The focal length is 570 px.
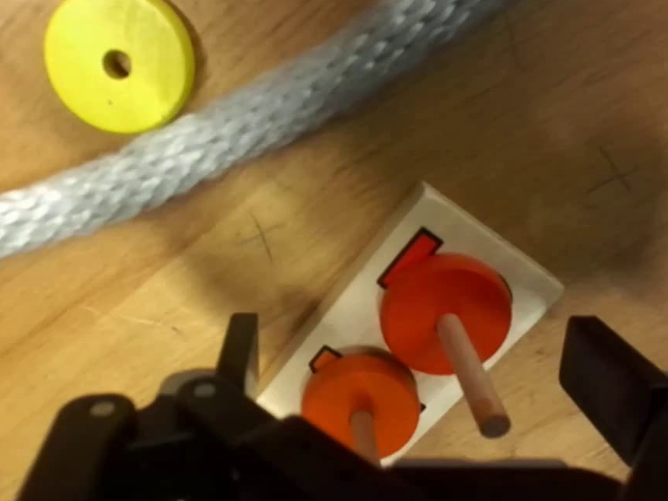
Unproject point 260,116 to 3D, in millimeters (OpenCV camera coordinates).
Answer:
(-19, -34, 146)

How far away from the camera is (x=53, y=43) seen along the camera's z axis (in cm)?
14.0

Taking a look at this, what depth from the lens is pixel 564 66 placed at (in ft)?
0.517

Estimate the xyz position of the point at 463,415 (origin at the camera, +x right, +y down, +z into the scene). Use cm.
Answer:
(4.6, 5.9, 20.4)

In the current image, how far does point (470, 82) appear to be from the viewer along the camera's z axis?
0.158m

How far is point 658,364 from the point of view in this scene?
7.74 inches

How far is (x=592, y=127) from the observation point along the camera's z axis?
164 millimetres

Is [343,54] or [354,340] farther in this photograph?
[354,340]

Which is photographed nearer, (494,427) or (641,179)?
(494,427)

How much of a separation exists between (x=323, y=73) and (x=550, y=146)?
7.0 cm

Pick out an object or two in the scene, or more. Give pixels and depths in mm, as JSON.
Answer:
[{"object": "wooden stand", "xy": [354, 315], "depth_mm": 174}]

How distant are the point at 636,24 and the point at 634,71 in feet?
0.040

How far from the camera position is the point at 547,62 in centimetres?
15.7

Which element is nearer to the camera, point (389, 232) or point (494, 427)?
point (494, 427)

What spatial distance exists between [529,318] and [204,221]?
10.3 centimetres

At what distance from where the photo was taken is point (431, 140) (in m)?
0.164

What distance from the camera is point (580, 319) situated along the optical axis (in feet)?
0.517

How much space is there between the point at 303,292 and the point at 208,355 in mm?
40
